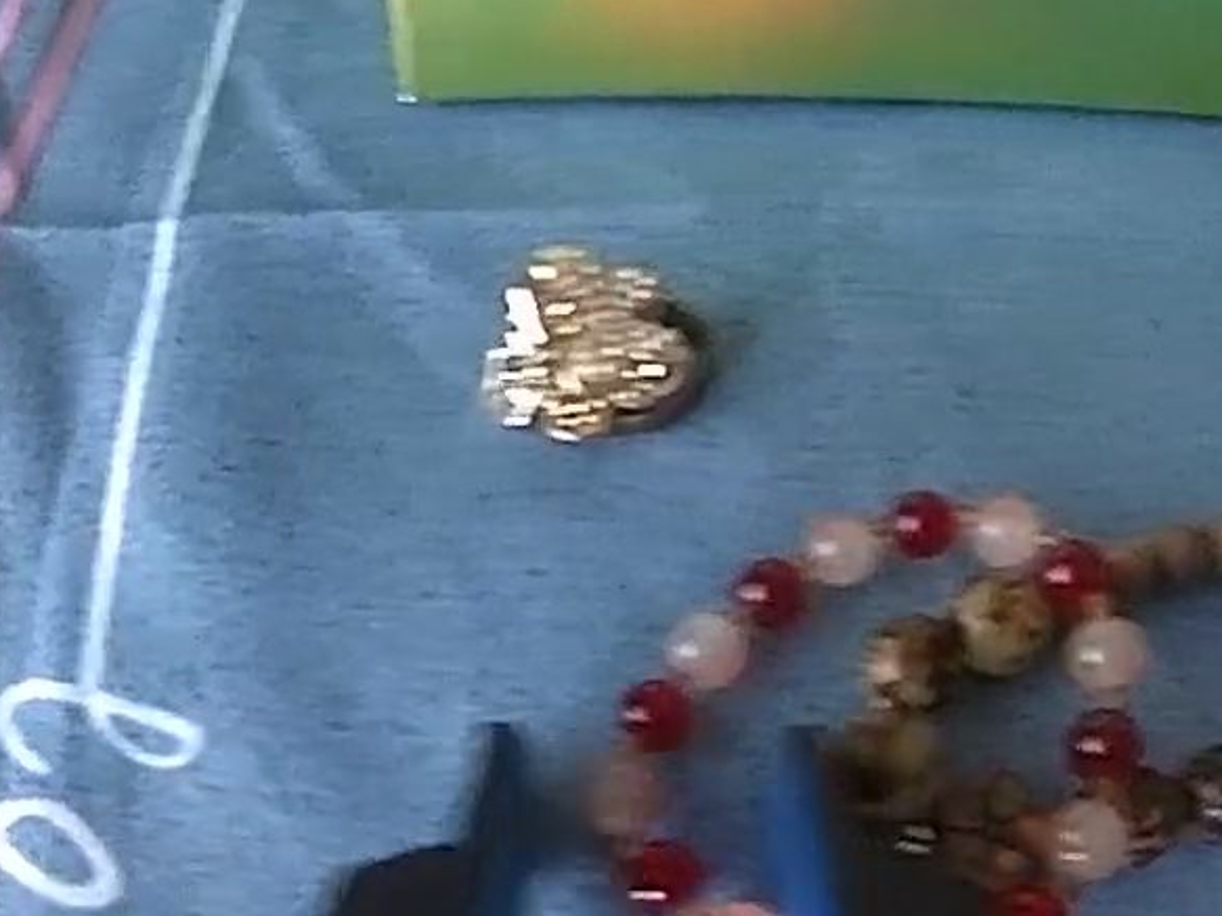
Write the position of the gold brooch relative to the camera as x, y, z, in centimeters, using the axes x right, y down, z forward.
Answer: (-0.6, -1.0, 14.9)
